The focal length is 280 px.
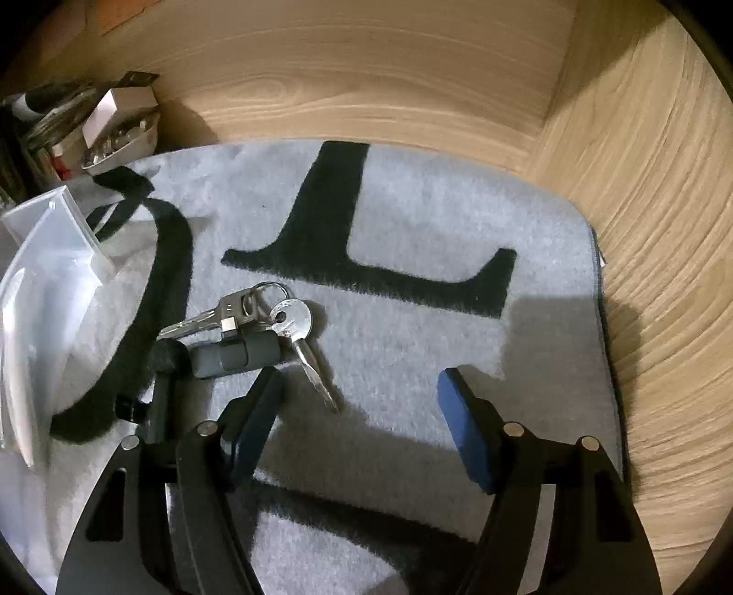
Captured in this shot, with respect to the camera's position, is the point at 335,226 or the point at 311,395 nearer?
the point at 311,395

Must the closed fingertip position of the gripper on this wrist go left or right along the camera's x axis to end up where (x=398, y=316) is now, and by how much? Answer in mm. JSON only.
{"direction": "right", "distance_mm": 18}

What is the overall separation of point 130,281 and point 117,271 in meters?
0.021

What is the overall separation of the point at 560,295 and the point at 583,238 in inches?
1.92

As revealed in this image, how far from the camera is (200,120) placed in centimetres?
24.1

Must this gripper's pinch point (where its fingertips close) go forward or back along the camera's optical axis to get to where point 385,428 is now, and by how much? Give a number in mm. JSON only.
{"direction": "back", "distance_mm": 19}

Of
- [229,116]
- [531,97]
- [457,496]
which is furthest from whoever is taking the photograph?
[229,116]

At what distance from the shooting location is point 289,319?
132 mm

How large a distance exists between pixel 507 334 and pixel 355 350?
0.081 metres

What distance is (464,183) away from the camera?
0.611 feet

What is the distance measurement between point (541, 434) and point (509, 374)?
36 millimetres

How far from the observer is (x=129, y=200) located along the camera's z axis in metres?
0.184

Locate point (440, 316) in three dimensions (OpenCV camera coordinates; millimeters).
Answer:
(41, 6, 141)

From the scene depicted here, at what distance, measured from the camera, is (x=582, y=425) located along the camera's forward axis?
0.106m

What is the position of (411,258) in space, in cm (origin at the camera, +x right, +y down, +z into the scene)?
(3.0, -2.6, 15.9)

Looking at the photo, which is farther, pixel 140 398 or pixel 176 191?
pixel 176 191

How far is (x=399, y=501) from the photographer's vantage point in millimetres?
92

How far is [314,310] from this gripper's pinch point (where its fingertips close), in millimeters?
42

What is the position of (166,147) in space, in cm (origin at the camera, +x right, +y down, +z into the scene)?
(-24.9, -20.3, 26.1)

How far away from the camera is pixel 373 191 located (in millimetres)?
188

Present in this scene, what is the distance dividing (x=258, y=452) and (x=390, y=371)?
6.8 cm

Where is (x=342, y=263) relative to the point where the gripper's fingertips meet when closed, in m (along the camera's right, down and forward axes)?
(-0.010, -0.059, 0.026)

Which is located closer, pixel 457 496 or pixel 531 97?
pixel 457 496

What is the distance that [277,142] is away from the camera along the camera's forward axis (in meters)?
0.223

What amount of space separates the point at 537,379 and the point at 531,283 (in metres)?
0.062

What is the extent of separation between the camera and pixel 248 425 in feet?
0.244

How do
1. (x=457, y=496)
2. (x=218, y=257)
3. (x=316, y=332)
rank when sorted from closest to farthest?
(x=457, y=496)
(x=316, y=332)
(x=218, y=257)
